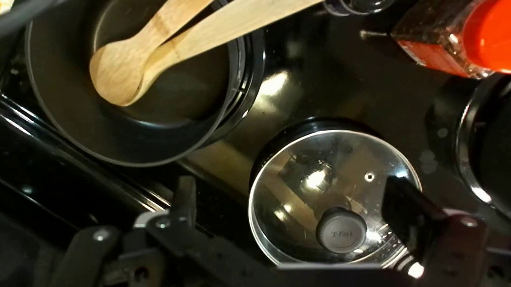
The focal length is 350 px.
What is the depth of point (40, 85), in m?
0.357
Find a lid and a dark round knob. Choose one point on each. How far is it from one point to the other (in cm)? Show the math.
Lid: at (495, 31), depth ~ 23.7 cm
Dark round knob: at (340, 226), depth ~ 37.1 cm
Gap in the image plane ~ 17.0 cm
Depth gap = 37.1 - 23.7 = 13.4 cm
Straight-line distance = sqrt(gap in the image plane**2 + depth gap**2) = sqrt(17.0**2 + 13.4**2) = 21.6 cm
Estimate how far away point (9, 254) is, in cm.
29.5
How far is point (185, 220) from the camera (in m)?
0.122
